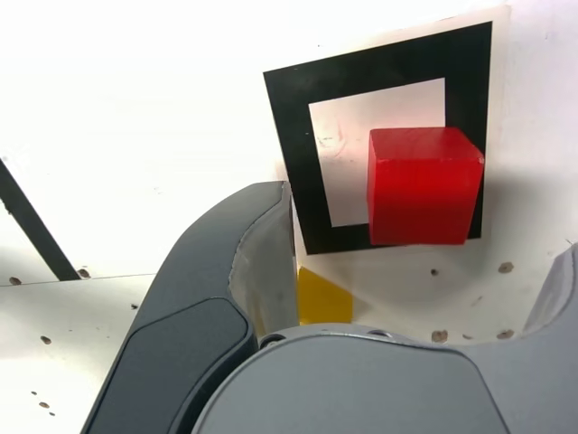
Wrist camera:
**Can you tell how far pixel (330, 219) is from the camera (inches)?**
7.8 in

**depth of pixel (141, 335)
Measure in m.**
0.071 m

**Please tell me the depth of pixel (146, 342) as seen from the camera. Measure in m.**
0.070 m

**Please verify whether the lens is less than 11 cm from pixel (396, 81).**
No

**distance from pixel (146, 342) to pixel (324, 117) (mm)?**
133 mm

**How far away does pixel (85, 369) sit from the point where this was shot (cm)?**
31.7 cm

